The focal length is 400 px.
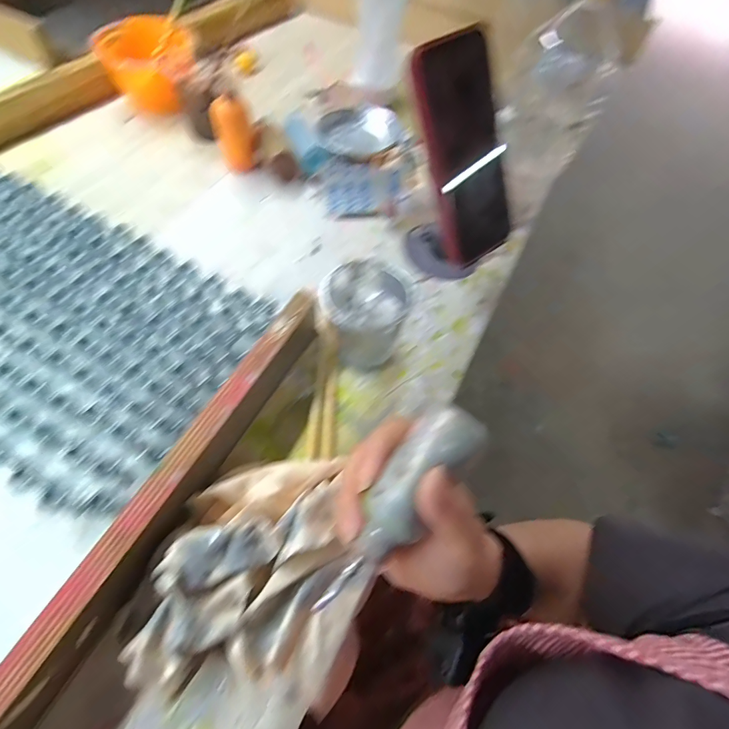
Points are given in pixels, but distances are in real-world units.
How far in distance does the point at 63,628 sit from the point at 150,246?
0.958ft

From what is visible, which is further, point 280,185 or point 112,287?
point 280,185

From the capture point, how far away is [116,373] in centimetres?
29.1

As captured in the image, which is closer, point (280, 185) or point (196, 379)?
point (196, 379)

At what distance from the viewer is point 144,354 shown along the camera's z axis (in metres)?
0.301

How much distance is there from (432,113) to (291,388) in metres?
0.244

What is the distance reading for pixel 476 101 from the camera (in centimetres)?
31.5

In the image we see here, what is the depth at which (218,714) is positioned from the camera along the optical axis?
0.722ft

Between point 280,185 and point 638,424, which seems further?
point 638,424

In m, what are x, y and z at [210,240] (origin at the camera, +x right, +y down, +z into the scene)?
(-0.161, -0.129, 0.413)

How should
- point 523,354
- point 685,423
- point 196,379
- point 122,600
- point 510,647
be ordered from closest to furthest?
point 510,647 → point 122,600 → point 196,379 → point 685,423 → point 523,354

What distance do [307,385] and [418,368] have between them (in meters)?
0.097

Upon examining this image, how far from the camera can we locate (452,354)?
0.361 meters

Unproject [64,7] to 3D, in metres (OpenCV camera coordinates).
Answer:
(-0.506, -0.603, 0.671)

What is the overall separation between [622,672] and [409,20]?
839 mm

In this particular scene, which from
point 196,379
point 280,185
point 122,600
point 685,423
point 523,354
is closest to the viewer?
point 122,600

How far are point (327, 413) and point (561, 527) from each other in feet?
0.716

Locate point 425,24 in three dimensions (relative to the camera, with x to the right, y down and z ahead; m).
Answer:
(0.099, -0.550, 0.642)

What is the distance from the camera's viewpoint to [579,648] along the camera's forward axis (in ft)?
0.613

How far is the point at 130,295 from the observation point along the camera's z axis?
1.078ft

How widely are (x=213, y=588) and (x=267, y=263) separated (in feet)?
0.966

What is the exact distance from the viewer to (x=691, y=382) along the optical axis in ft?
4.796

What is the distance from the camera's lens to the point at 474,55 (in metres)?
0.297
